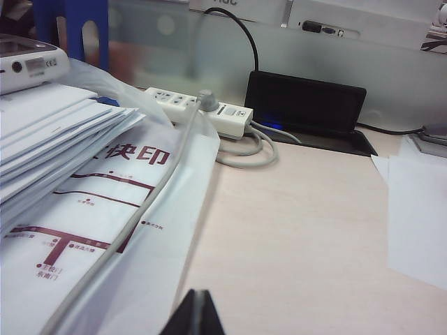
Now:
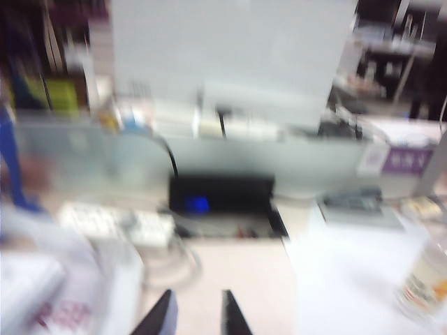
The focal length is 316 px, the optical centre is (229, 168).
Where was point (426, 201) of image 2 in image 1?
out of view
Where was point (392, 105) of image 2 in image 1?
out of view
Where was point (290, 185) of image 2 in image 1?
[379, 113]
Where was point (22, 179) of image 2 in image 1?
[107, 68]
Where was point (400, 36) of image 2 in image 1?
out of view
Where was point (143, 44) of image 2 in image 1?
out of view
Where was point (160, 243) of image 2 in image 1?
[239, 127]
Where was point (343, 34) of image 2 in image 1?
out of view
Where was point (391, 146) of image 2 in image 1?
out of view
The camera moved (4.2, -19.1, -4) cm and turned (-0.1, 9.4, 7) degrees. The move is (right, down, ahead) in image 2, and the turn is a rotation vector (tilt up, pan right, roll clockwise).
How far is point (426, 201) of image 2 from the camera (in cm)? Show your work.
Same point in image 1: out of view, so can't triangulate
Depth by eye ~ 78.1 cm
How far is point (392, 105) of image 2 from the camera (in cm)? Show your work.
Same point in image 1: out of view, so can't triangulate
Depth by eye ~ 396.1 cm
